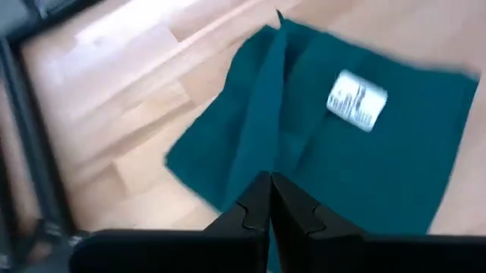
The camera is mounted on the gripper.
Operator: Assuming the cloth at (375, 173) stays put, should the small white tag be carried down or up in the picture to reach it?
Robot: down
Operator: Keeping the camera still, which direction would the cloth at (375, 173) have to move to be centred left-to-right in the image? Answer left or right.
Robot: left
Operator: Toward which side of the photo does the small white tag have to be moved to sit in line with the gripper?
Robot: left
